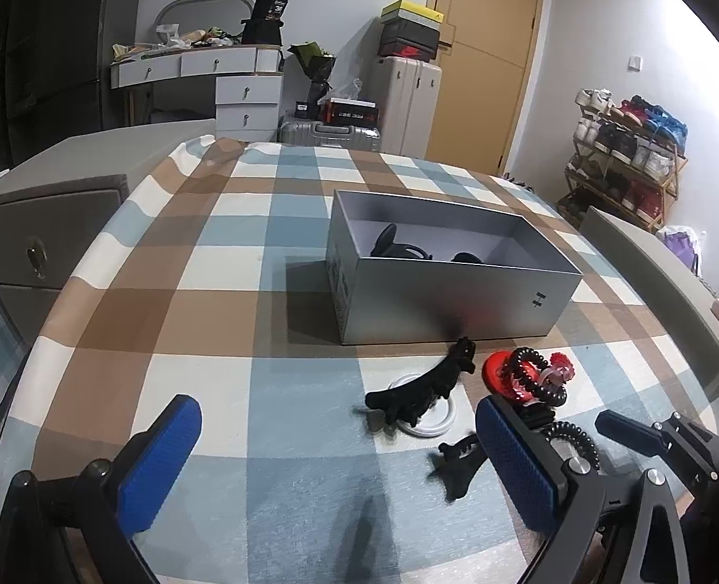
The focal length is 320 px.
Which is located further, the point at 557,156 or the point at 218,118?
the point at 557,156

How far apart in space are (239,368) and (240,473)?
6.3cm

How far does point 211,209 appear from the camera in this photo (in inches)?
12.62

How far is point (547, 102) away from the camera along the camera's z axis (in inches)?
71.22

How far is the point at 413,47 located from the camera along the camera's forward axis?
4.590 feet

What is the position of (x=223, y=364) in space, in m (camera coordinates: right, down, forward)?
(-0.078, 0.041, 0.172)

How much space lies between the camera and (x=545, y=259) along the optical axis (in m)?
0.25

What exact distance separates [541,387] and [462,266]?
0.09 m

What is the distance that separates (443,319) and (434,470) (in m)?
0.10

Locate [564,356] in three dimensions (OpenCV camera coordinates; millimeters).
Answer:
(142, 42, 188)

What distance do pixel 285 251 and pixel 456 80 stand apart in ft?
7.55

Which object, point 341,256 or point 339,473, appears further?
point 341,256

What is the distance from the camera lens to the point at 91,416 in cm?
12.1

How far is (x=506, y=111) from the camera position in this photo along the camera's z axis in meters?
2.05

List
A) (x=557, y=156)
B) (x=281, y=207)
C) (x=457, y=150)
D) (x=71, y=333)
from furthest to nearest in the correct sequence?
(x=457, y=150) → (x=557, y=156) → (x=281, y=207) → (x=71, y=333)

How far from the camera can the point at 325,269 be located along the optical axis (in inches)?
10.36

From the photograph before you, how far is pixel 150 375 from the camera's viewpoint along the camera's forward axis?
15.3 centimetres

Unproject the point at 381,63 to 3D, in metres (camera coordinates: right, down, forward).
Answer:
(0.146, -1.312, 1.528)

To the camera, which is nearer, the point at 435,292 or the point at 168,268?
the point at 435,292

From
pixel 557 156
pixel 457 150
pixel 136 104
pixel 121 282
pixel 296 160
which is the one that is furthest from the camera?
pixel 457 150

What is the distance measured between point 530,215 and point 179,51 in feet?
5.69

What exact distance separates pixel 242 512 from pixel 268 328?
116mm

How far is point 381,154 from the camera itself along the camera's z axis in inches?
23.86
